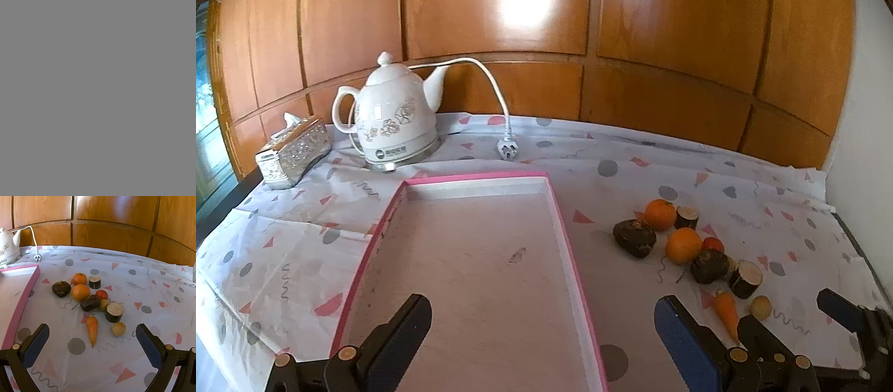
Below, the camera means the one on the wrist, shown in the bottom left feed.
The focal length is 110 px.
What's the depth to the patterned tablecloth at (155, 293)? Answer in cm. Maybe 30 centimeters.
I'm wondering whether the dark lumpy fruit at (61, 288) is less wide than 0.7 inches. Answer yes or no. No
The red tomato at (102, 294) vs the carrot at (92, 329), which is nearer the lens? The carrot, it seems.
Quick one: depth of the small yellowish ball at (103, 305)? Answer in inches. The depth is 9 inches.
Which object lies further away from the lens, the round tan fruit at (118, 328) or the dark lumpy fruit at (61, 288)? The dark lumpy fruit is further.
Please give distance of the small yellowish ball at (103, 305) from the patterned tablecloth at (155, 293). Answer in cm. Close to 20 centimeters.
